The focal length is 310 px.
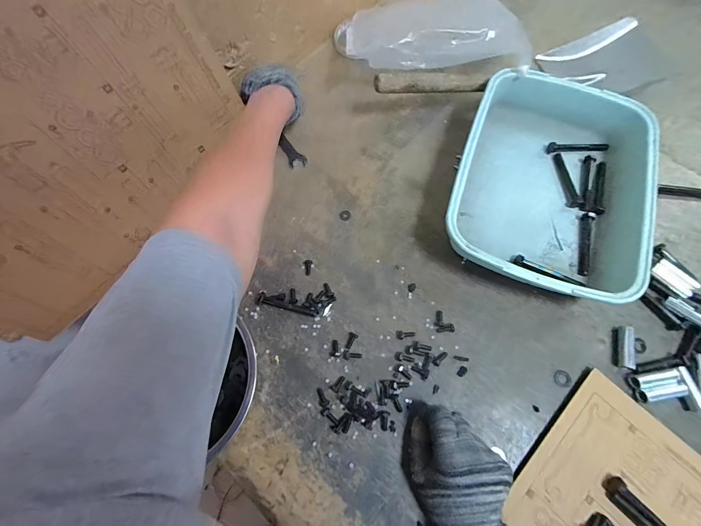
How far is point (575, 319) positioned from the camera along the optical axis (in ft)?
1.286

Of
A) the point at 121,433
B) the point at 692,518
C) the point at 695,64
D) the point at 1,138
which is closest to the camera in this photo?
the point at 121,433

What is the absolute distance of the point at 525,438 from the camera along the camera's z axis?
34.6 cm

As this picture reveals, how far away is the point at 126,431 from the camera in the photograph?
15.0cm

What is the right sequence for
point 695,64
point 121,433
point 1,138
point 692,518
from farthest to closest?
1. point 695,64
2. point 692,518
3. point 1,138
4. point 121,433

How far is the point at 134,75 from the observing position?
32.7 cm

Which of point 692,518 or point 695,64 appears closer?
point 692,518

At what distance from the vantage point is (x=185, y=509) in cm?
16.2

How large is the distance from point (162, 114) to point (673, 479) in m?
0.691

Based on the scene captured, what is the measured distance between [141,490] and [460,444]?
261mm

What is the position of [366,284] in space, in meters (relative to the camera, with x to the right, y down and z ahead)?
(0.021, 0.029, 0.412)

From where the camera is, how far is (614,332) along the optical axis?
1.274ft

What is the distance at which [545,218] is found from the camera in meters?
0.444

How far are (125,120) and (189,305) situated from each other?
0.866ft

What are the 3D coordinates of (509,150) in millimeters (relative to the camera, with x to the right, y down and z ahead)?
(246, -173, 479)

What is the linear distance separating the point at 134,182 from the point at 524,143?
21.49 inches

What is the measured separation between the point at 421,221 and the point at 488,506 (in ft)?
1.056

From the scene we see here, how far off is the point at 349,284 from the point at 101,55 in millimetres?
351

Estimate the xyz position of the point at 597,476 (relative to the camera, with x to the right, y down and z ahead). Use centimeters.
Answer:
(26.4, 22.8, 33.3)

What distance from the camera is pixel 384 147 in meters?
0.492

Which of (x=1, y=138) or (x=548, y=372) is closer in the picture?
(x=1, y=138)

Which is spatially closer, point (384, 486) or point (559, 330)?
point (384, 486)

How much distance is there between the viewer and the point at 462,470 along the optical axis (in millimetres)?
281
